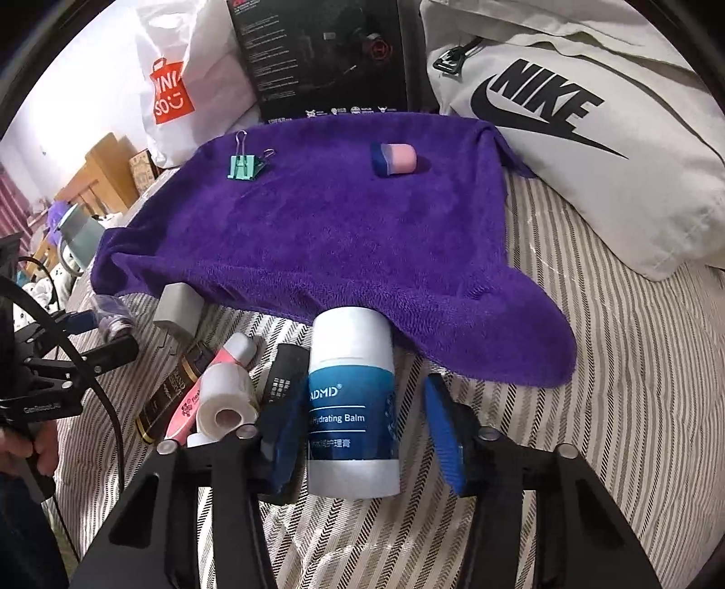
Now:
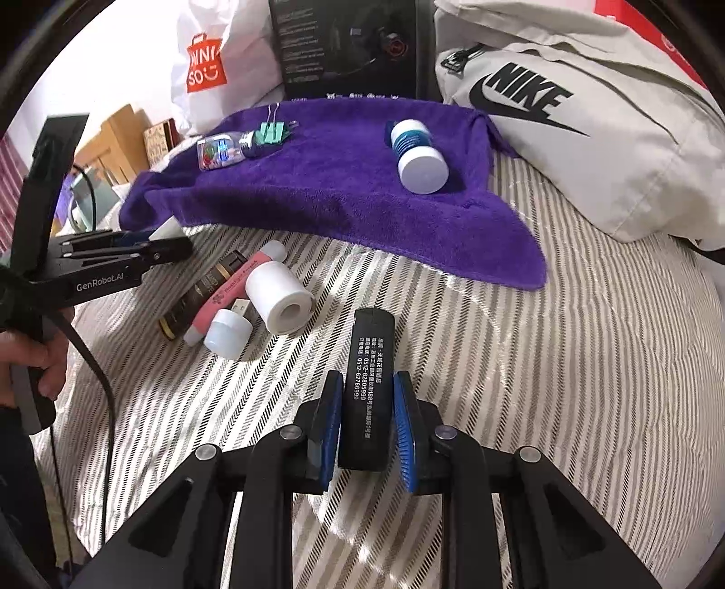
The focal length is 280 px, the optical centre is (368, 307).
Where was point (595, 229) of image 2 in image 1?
[626, 268]
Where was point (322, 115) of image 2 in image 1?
[299, 139]
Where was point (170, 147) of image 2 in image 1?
[154, 177]
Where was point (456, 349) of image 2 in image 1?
hidden
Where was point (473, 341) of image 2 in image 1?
hidden
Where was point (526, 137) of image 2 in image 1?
[545, 154]
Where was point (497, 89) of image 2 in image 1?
[506, 93]
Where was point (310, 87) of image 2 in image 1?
[287, 104]
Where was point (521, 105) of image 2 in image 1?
[538, 115]
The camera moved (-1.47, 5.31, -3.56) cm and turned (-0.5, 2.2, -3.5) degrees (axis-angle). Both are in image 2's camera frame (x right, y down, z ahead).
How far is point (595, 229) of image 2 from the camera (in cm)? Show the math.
Same point in image 1: (626, 268)
Lens distortion: too large to triangulate
Depth ~ 18.2 cm
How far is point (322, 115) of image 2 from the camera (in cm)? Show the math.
Same point in image 1: (299, 139)
Lens distortion: too large to triangulate
Depth ~ 28.4 cm
